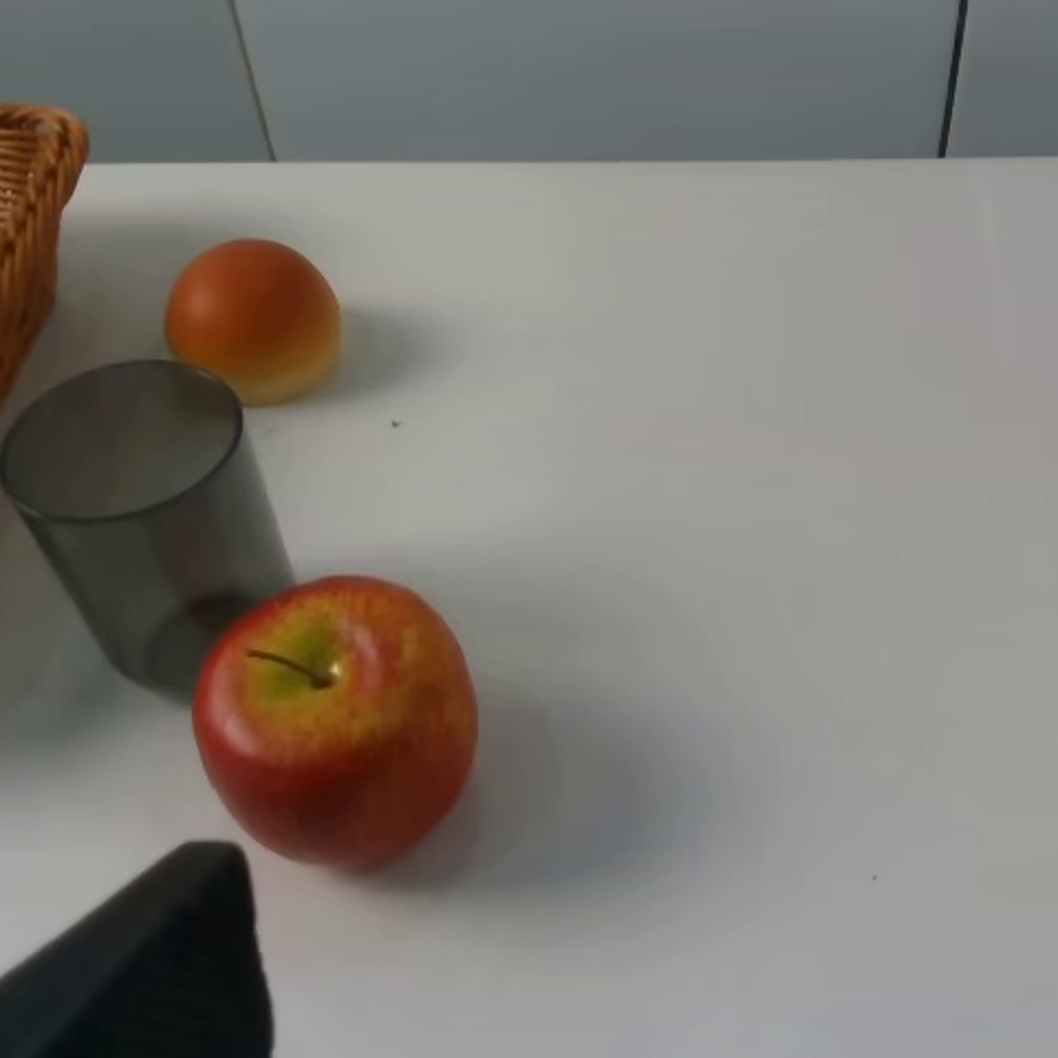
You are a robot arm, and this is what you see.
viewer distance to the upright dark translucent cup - 37.2 centimeters
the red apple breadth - 7.3 centimeters
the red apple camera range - 35.9 centimeters
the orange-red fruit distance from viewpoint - 51.6 centimeters
